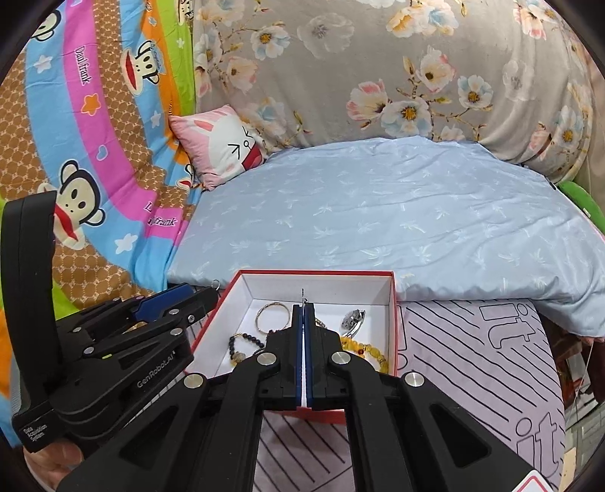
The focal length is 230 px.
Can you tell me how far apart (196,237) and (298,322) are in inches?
20.03

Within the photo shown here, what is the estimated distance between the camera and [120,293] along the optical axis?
1.262 feet

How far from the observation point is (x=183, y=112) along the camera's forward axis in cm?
74.0

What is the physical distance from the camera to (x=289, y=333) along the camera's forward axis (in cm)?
9.8

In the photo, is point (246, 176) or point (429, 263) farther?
point (246, 176)

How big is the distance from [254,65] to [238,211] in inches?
27.76

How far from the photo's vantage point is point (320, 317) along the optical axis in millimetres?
335

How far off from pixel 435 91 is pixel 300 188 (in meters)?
0.706

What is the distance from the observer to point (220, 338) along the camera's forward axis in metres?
0.300

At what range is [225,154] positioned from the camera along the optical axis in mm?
825

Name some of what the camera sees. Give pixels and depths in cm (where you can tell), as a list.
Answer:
- cartoon monkey blanket (76,151)
- box (393,314): 25.7 cm

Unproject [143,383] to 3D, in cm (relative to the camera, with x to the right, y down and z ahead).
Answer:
(-6.9, 5.5, 7.1)

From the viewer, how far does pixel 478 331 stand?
0.801 feet

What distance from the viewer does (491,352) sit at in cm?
21.2

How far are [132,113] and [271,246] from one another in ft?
2.048

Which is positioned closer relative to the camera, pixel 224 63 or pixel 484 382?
pixel 484 382

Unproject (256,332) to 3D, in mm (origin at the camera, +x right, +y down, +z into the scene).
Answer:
(-71, 115, 333)

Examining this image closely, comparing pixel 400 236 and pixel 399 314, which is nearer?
pixel 399 314
